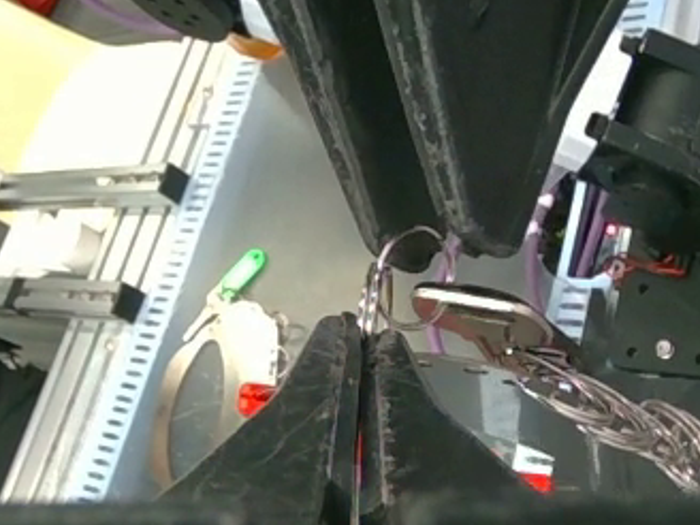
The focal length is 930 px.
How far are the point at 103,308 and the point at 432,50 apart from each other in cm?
69.9

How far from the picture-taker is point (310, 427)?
3.83 inches

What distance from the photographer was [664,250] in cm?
53.0

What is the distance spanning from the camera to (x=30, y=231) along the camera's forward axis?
94.9 cm

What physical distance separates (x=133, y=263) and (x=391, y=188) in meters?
0.709

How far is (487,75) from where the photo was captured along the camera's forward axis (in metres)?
0.142

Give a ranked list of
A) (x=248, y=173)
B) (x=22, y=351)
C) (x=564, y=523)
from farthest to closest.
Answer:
1. (x=22, y=351)
2. (x=248, y=173)
3. (x=564, y=523)

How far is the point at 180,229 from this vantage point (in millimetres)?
819

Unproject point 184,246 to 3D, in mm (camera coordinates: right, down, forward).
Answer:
(-143, -14, 807)

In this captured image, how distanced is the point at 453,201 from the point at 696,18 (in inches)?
21.59

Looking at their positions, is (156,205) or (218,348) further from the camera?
(156,205)

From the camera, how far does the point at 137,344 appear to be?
0.785 meters

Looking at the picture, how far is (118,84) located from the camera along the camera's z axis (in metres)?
1.644

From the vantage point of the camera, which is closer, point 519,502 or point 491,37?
point 519,502

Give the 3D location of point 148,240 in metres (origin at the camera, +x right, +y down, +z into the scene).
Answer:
(-0.181, -0.021, 0.838)

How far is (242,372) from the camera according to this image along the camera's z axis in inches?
27.78

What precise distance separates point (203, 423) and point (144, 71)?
1051 millimetres

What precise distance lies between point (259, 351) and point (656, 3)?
385 millimetres

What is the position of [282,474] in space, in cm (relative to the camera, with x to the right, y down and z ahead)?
(-0.6, 1.9, 8.5)

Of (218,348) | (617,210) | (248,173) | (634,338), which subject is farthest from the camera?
(248,173)

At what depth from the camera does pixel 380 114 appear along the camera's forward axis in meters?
0.159

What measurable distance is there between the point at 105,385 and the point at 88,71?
1.073 meters
